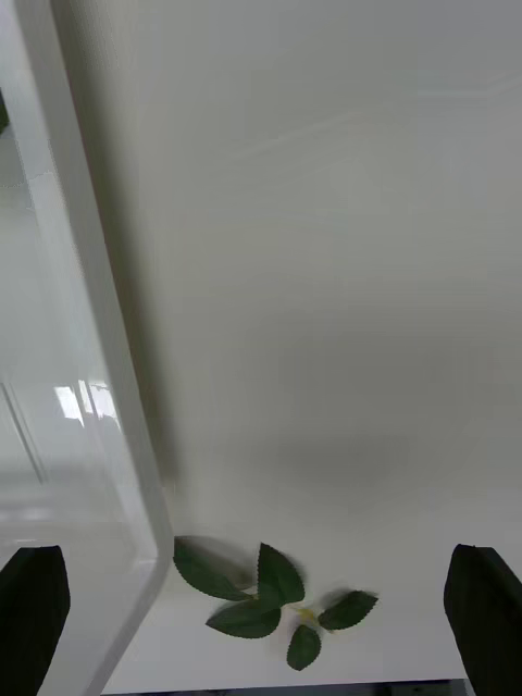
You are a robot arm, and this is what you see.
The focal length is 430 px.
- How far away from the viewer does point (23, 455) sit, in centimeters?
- 24.5 centimeters.
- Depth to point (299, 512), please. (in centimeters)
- 27.7 centimeters.
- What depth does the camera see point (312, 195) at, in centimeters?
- 19.5 centimeters.
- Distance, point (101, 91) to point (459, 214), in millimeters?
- 168 millimeters.
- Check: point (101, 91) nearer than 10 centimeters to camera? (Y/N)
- N.
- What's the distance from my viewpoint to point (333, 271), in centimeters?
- 21.0 centimeters.
